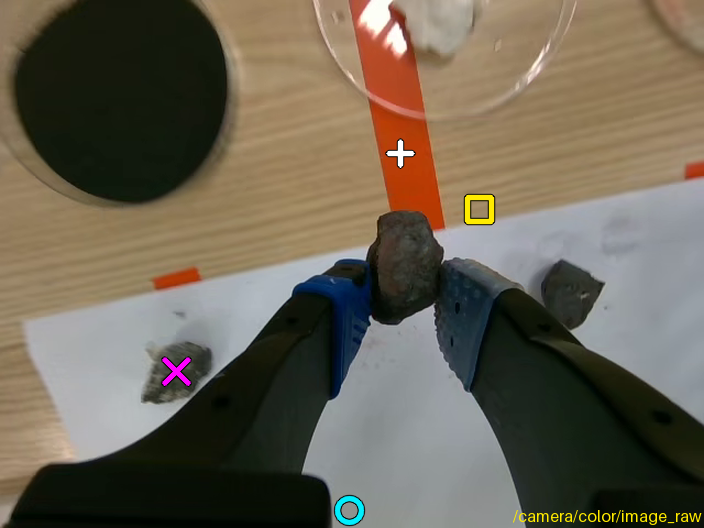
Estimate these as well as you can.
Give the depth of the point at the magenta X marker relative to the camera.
It's 0.167 m away.

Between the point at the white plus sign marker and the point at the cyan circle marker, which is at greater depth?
I think the point at the cyan circle marker.

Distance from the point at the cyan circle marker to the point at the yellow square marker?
It comes to 0.150 m.

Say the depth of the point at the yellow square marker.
Approximately 0.173 m.

